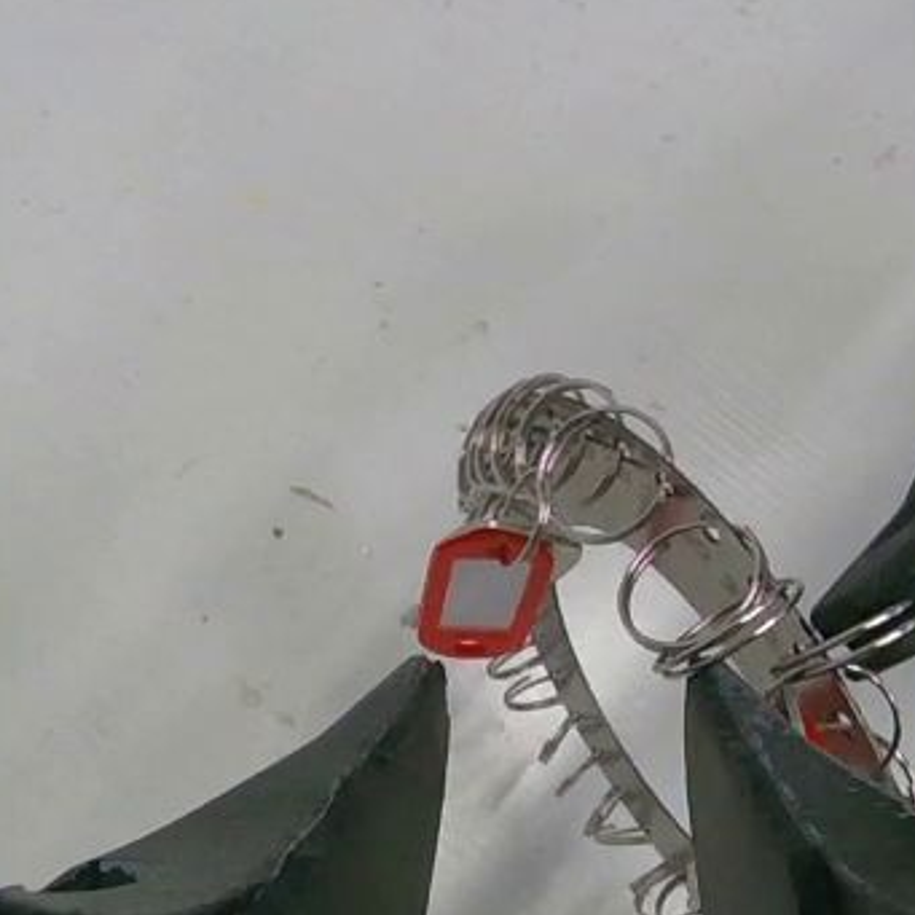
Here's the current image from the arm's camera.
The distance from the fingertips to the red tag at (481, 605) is 0.04 meters.
